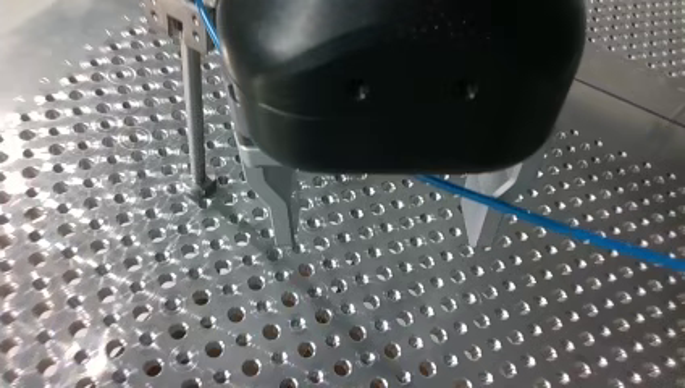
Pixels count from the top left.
1. Between point (160, 75) and the clip at (180, 20), which is further from where the shot was taken?
point (160, 75)
2. Now find how far the clip at (180, 20) is from point (183, 356).
roughly 6.0in
3. From where the camera sits, does point (63, 99) lie nearer than point (79, 246)? Reply YES or NO.
NO
4. Camera-to-point (183, 356) range?
roughly 9.3in
5. Depth to point (664, 39), please.
roughly 19.4in
6. Which is closer to the camera if you compare point (596, 165) and point (231, 130)?
point (231, 130)
7. Compute the norm of the vector from point (160, 75) to point (664, 39).
roughly 18.9in
